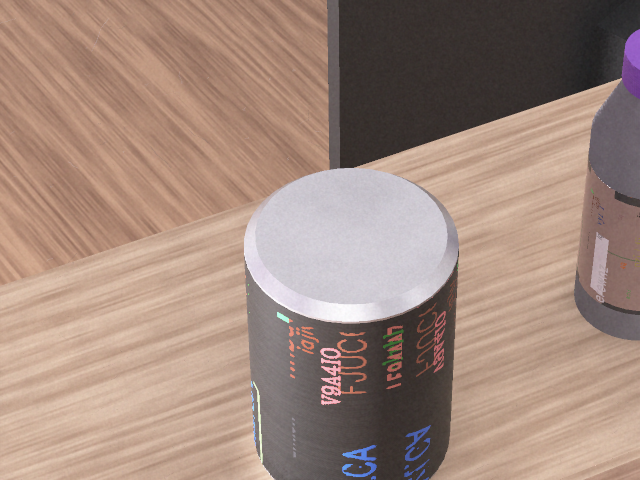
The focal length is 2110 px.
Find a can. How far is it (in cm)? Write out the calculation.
Position in the image: (351, 327)
Endpoints: (248, 324), (454, 324)
Apparent span = 454 − 248 = 206 px
Real span ≈ 7.2 cm
Depth = focal length × real span ÷ apparent span = 2110 × 7.2 ÷ 206 = 73.7 cm
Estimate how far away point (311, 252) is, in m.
0.718
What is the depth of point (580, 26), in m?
1.347
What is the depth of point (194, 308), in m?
0.851
